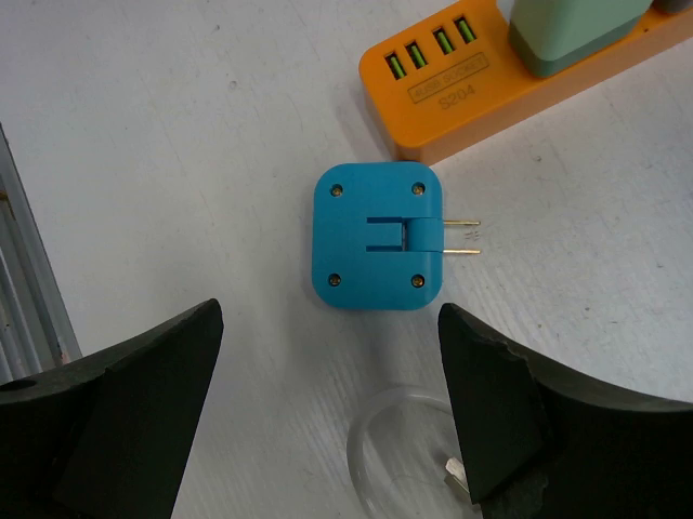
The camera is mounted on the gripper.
Which has the lower depth value, the desk at <162, 130> or the blue plug at <377, 236>? Answer in a sentence.
Between the desk at <162, 130> and the blue plug at <377, 236>, the one that comes first in depth is the blue plug.
What is the depth value of the spot at pixel <243, 226>? Round it. Answer in a sentence.
From the lens, the spot at pixel <243, 226> is about 21 centimetres away.
is the spot at pixel <97, 27> more distant from the lens than the spot at pixel <309, 245>
Reply YES or NO.
YES.
How far back from the lens is the spot at pixel <456, 163>? Round it. Answer in a sentence.
From the lens, the spot at pixel <456, 163> is about 20 centimetres away.
Estimate depth: the spot at pixel <95, 143>. Round it. Answer in a sentence.
Relative to the camera, the spot at pixel <95, 143> sits at a depth of 23 centimetres.
Less than 40 centimetres between the lens and the spot at pixel <272, 398>? Reply YES or NO.
YES.
Depth of the spot at pixel <208, 433> from the viewer? Round it. Answer in a sentence.
From the lens, the spot at pixel <208, 433> is about 20 centimetres away.
